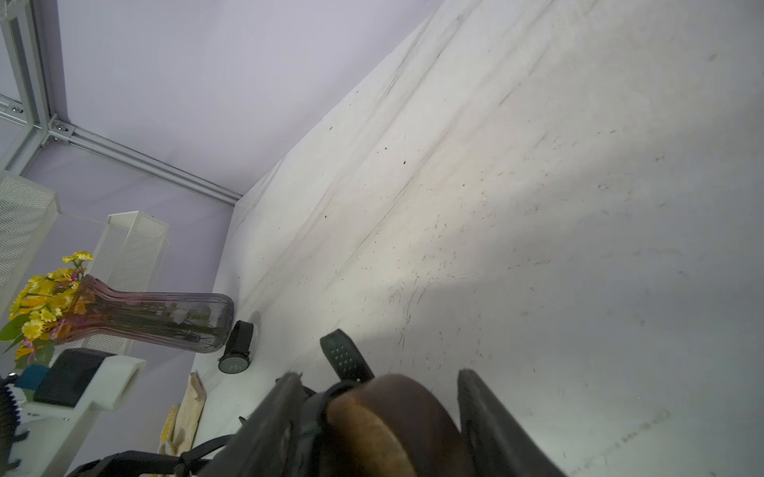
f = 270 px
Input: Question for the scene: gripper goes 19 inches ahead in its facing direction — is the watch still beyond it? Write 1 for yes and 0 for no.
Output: 0
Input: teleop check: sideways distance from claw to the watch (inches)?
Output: left: 8.3
